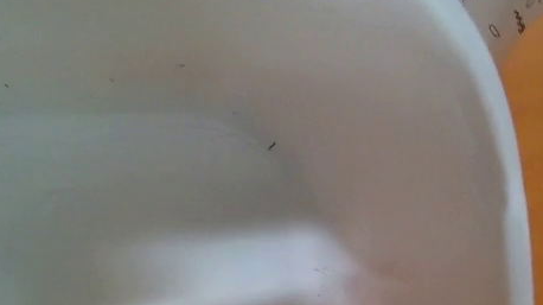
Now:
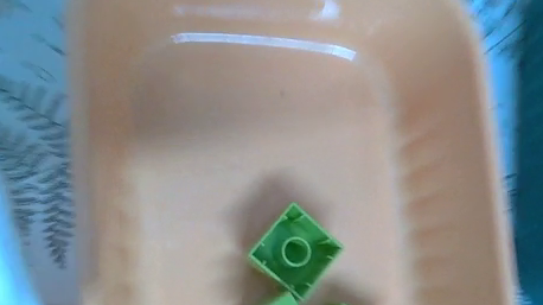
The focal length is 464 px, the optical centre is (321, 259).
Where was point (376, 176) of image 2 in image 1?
out of view
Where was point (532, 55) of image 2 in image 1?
out of view
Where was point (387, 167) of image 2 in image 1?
out of view
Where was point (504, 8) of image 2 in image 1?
out of view
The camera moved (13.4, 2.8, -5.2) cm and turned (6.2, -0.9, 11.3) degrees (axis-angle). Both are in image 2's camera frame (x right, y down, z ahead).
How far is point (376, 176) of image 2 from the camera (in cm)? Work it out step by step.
Same point in image 1: out of view, so can't triangulate
Depth ≈ 24.5 cm
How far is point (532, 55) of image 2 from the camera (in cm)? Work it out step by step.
Same point in image 1: out of view, so can't triangulate
Depth ≈ 27.4 cm
